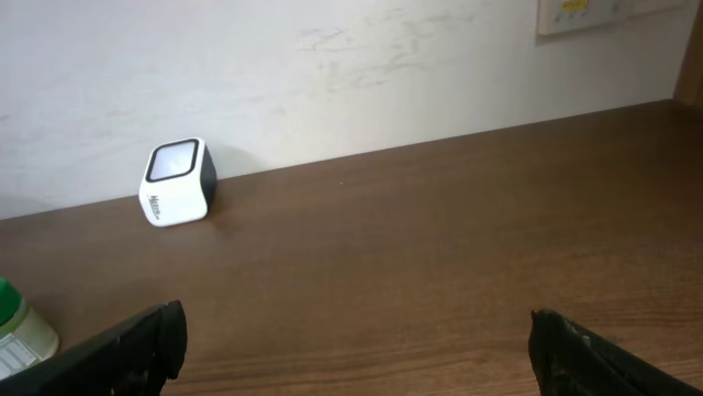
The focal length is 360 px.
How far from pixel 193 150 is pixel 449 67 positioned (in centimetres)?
41.9

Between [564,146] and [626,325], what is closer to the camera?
[626,325]

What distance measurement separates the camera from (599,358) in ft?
0.227

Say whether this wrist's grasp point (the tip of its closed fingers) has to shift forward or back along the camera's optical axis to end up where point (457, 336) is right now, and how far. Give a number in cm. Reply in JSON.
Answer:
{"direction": "forward", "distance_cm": 18.4}

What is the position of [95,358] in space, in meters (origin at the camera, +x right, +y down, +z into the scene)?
(-0.048, 0.031, 0.067)

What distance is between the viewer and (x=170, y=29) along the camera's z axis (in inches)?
20.48

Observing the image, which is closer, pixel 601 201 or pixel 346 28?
pixel 601 201

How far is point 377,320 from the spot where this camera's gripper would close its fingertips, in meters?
0.224

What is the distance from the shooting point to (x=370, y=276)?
0.354 metres

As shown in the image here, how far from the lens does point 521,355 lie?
255mm

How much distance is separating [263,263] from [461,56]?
0.430 metres

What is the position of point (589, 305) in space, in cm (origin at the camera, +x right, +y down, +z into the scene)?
(19.2, 8.7, 28.2)

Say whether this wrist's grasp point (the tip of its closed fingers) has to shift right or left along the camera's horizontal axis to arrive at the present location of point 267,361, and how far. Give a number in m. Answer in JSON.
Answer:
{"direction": "left", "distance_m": 0.066}

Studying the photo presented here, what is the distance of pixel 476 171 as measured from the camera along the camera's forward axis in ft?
1.650

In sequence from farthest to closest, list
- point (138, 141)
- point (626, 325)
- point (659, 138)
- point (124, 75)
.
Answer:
point (138, 141)
point (124, 75)
point (659, 138)
point (626, 325)

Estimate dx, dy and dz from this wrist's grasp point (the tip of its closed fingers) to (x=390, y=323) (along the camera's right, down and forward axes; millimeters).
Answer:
(36, 72, 206)

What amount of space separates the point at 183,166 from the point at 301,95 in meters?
0.211

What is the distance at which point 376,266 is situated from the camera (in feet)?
1.201

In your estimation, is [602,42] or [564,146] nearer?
[564,146]

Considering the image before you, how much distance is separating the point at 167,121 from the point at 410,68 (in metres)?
0.406

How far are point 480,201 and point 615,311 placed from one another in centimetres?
18.7

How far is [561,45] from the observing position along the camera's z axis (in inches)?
21.83

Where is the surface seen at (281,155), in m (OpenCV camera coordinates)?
(-0.117, -0.072, 0.626)

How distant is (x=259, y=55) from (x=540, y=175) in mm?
438

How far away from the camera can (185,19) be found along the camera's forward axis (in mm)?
514

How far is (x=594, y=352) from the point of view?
70 mm

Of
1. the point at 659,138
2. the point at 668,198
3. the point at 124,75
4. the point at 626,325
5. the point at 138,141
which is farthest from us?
the point at 138,141
